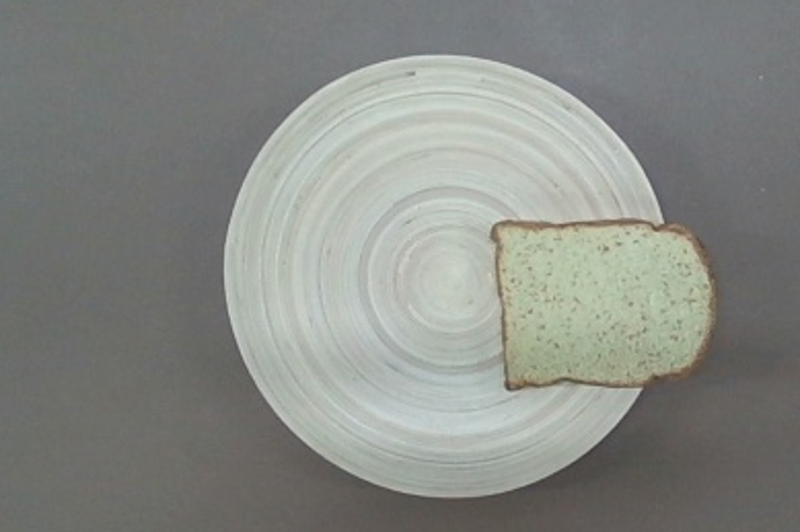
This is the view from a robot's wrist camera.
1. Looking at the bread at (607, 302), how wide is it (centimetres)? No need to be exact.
About 14 centimetres.
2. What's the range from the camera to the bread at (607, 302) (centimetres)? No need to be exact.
About 52 centimetres.
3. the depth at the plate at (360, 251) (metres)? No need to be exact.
About 0.56 metres.
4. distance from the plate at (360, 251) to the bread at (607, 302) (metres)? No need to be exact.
About 0.18 metres.
